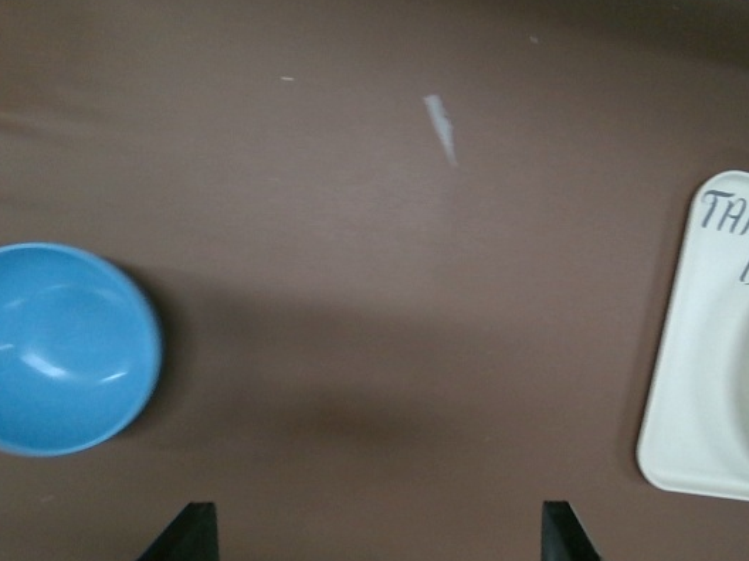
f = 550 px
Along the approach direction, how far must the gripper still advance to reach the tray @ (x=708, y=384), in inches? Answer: About 11.4in, forward only.
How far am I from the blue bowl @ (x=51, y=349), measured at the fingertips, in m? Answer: 0.319m in a straight line.
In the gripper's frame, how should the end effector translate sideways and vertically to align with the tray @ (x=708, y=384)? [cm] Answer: The gripper should go 25.4cm right and 2.9cm down.
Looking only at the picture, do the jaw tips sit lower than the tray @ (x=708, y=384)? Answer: Yes.
